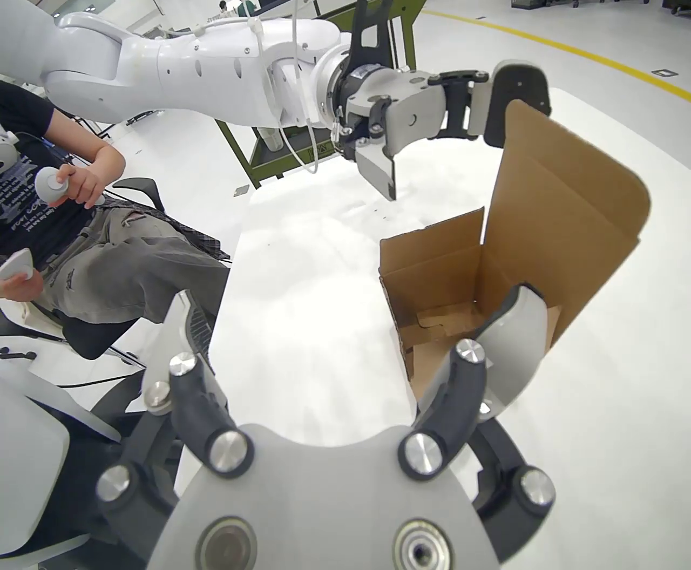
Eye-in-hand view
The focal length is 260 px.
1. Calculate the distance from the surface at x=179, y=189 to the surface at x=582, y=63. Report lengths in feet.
10.7 ft
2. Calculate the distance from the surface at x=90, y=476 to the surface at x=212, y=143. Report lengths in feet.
10.0 ft
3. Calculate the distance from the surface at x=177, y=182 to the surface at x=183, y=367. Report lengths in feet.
9.4 ft
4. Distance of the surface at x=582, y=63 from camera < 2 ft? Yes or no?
no
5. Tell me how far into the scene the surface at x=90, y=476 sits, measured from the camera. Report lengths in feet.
1.6 ft
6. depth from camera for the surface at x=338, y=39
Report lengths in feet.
0.8 ft
